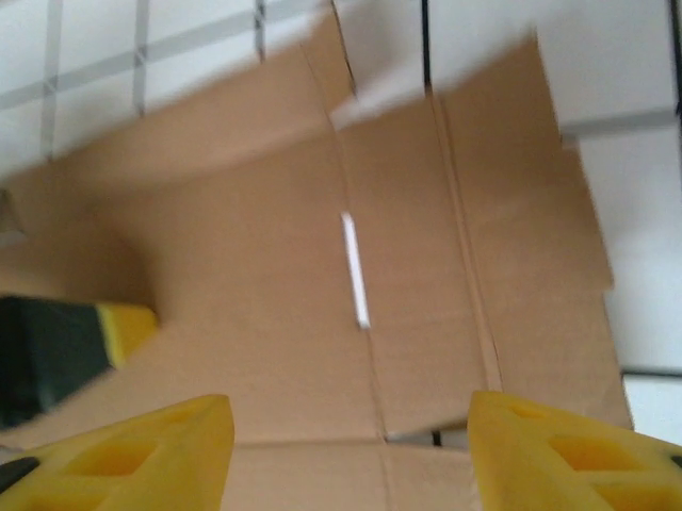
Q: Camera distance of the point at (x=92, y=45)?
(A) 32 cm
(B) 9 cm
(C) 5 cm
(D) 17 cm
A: (A)
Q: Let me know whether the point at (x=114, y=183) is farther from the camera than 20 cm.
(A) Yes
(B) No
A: (A)
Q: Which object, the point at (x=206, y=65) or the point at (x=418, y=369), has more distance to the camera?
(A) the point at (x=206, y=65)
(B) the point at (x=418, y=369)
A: (A)
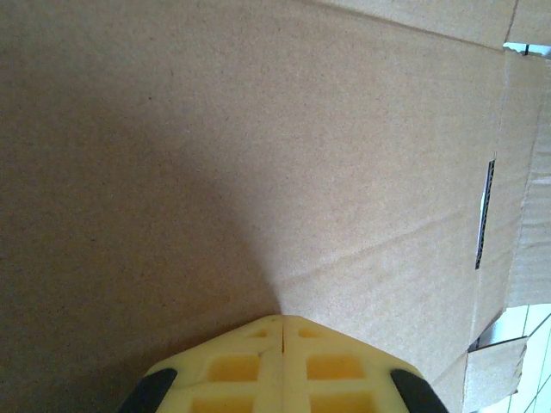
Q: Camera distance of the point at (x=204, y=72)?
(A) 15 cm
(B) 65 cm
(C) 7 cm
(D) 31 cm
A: (C)
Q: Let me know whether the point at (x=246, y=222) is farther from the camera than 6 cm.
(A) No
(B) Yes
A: (B)
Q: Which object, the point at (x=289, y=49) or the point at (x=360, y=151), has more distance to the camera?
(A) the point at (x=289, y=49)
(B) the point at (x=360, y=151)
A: (B)
